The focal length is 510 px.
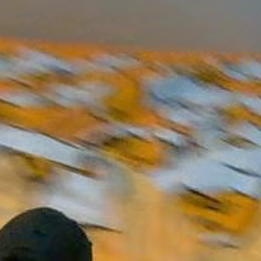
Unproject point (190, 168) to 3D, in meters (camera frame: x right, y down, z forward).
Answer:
(0.075, 0.049, 0.648)

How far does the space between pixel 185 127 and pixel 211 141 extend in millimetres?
71

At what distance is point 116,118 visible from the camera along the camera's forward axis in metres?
0.83

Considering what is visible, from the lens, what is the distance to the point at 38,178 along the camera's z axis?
52.2 cm

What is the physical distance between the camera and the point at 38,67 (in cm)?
114.9

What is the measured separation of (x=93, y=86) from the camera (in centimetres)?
103.6

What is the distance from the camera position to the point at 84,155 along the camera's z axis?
589 millimetres

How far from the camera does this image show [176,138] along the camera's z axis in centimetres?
76.3

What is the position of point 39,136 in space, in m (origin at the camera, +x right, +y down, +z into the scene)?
(-0.102, 0.009, 0.627)

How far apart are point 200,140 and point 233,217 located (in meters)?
0.24

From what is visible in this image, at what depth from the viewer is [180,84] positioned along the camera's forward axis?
1009mm

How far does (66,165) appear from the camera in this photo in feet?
1.78

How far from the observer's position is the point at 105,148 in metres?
0.72

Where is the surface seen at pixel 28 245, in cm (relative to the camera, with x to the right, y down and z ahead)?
(-1.6, 1.8, 8.4)
